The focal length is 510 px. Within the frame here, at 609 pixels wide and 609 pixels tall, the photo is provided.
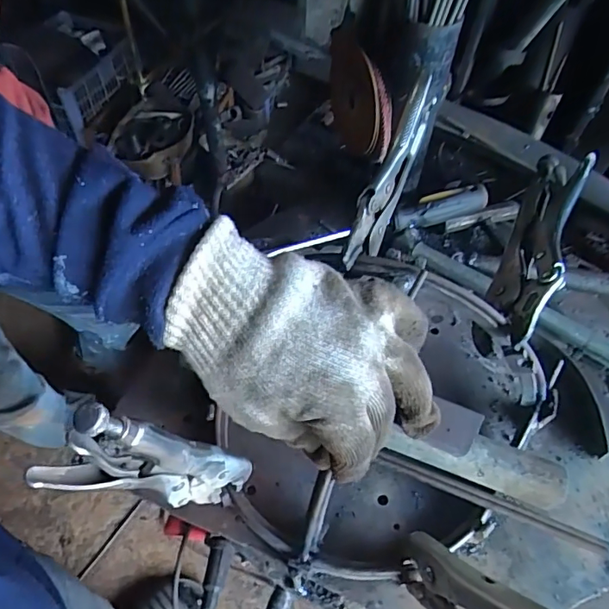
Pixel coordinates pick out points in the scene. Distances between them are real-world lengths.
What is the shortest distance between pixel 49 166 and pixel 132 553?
106.4cm

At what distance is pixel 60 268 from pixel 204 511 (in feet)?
0.69

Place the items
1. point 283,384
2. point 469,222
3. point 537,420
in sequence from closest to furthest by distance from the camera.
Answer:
1. point 283,384
2. point 537,420
3. point 469,222

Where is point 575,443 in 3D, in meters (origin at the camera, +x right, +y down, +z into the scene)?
(0.217, 0.112, 0.407)

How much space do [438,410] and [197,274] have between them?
0.555ft

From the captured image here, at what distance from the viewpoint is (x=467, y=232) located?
1.874ft

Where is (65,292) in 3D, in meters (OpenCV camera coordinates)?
(-0.117, -0.006, 0.250)

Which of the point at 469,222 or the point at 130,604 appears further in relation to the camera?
the point at 130,604

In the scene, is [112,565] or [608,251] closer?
[608,251]

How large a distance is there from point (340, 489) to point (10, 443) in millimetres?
1109

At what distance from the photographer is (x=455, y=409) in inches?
12.37

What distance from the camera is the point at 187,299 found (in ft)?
0.78

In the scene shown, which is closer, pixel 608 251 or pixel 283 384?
pixel 283 384

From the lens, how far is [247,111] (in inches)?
72.28

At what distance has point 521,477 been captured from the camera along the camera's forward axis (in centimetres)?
34.4

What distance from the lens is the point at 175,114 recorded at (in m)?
1.64

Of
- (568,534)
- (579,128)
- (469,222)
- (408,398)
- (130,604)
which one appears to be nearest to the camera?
(408,398)

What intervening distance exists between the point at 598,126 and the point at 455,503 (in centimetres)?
59.6

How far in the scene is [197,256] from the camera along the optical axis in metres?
0.24

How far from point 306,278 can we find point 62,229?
0.12m

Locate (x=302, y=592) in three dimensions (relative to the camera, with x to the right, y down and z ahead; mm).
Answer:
(-2, 203, 358)

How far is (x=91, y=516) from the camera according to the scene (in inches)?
44.74

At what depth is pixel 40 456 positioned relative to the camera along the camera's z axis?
119.4 cm
